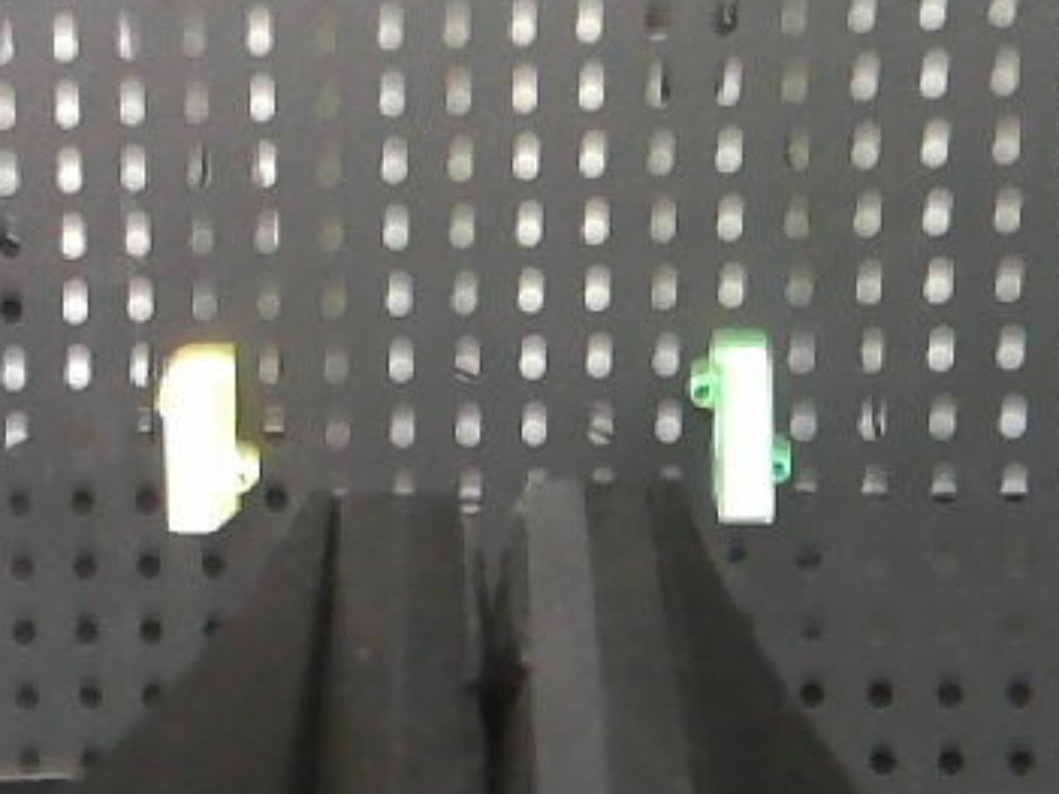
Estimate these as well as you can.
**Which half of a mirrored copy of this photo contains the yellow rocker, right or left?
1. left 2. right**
2

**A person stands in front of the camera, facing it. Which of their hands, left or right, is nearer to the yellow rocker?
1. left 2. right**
2

